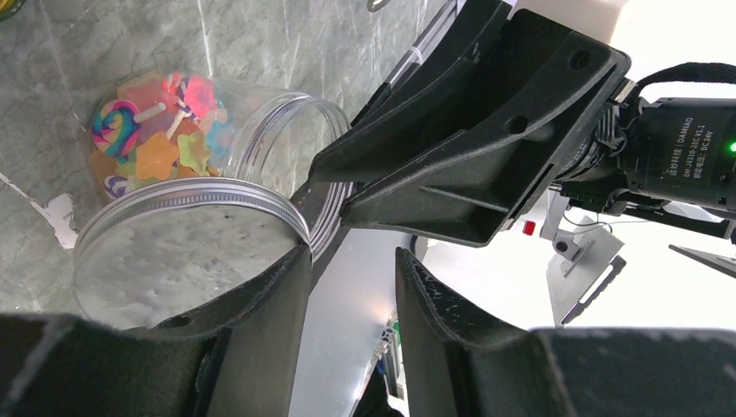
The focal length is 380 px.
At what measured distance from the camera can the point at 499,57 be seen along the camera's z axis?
0.180 meters

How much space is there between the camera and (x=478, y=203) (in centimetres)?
17.4

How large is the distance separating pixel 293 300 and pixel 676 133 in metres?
0.211

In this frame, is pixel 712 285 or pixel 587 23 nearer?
pixel 587 23

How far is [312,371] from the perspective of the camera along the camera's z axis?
0.486 m

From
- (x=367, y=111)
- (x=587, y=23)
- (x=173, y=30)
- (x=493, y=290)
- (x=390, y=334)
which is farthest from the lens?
(x=493, y=290)

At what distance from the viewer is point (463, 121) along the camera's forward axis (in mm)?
195

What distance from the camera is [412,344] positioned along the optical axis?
0.089 m

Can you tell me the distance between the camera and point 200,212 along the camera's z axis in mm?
133

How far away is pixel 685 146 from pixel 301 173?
271 mm

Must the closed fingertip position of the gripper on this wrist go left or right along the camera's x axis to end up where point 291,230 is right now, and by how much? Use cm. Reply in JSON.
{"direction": "left", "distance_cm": 2.4}

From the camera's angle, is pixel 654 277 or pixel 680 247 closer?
pixel 680 247

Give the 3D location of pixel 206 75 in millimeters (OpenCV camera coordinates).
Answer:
(-95, -80, 221)

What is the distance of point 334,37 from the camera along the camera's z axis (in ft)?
1.088

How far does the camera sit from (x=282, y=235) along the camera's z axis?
14.8 cm

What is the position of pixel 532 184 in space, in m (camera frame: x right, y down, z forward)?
(0.077, -0.012, 0.173)

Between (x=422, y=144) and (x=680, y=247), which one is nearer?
(x=422, y=144)

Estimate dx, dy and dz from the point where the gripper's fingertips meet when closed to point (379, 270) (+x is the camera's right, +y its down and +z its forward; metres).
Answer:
(0.028, 0.084, 0.492)

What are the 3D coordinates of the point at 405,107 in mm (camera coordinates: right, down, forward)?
(18, -49, 177)

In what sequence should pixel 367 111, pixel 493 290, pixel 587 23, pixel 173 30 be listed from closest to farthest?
pixel 587 23 → pixel 173 30 → pixel 367 111 → pixel 493 290

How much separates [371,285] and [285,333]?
0.527 meters

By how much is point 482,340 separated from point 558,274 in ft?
2.964

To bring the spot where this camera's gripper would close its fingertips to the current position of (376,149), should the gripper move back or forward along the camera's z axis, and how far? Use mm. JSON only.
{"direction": "forward", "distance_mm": 34}

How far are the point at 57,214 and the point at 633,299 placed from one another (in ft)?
5.033

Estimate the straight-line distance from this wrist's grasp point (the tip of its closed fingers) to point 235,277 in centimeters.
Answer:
4.8

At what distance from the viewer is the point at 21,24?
0.141m

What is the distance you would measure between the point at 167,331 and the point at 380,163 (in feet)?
0.462
